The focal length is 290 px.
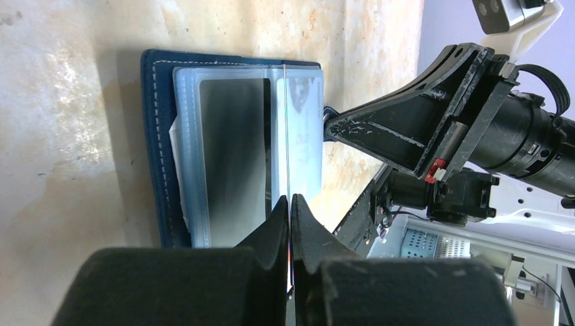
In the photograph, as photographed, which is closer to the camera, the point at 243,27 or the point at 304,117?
the point at 243,27

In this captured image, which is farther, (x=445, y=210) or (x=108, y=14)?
(x=445, y=210)

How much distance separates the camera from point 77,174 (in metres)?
0.094

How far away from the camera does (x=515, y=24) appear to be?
19.9 cm

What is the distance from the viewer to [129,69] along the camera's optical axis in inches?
4.05

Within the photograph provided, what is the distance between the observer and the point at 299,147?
19.4 cm

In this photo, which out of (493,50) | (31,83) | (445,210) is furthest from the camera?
(445,210)

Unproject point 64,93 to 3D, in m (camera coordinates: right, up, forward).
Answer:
(-0.069, 0.021, 0.087)

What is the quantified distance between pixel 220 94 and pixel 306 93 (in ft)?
0.266

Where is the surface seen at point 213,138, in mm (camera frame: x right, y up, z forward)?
(-34, 11, 126)

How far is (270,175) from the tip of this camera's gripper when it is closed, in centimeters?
2.6

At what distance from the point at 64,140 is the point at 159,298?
84 mm

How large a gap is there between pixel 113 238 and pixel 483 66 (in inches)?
9.24

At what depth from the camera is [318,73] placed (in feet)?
0.659

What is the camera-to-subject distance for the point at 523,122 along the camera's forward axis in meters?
0.209

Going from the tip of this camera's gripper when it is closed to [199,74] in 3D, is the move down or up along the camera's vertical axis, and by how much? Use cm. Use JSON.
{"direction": "up", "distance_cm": 5.3}

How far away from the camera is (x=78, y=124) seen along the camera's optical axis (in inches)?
3.63

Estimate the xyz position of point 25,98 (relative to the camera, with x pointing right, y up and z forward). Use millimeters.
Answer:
(-74, 18, 80)

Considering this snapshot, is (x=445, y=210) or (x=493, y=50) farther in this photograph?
(x=445, y=210)

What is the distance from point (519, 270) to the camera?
874 mm

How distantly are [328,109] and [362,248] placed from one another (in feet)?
0.834

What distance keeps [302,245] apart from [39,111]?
85 millimetres

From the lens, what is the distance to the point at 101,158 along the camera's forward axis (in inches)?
3.92

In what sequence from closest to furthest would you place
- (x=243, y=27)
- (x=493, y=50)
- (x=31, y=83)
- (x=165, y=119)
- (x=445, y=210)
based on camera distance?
(x=31, y=83), (x=165, y=119), (x=243, y=27), (x=493, y=50), (x=445, y=210)

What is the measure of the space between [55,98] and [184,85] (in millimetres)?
39

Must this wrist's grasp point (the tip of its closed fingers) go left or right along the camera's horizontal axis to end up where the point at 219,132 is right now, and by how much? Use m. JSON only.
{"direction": "left", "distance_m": 0.032}

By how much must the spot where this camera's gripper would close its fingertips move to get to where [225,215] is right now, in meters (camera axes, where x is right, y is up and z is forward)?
(-0.032, -0.006, -0.010)
